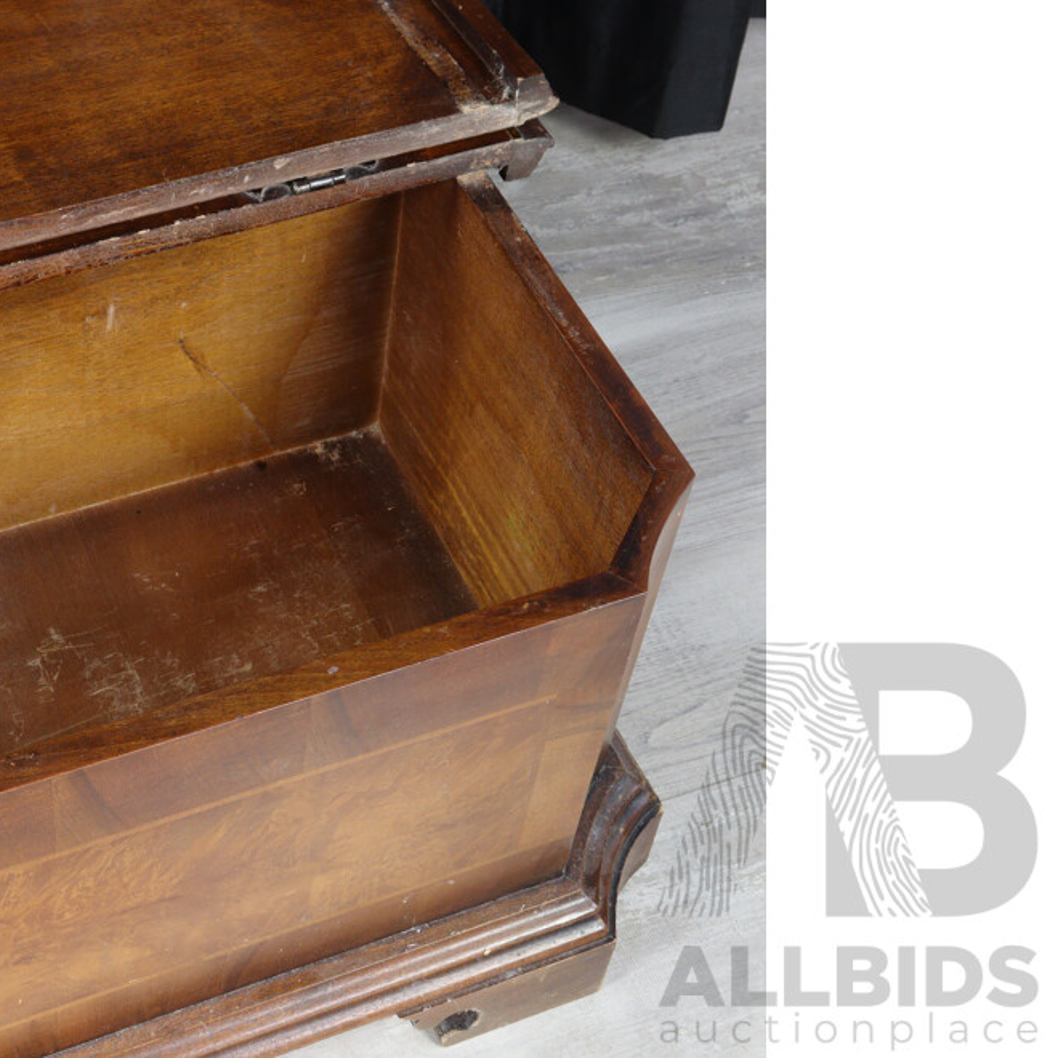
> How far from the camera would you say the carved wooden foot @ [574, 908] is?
Approximately 1.24 meters.
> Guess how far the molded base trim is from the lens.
Approximately 1.23 meters.
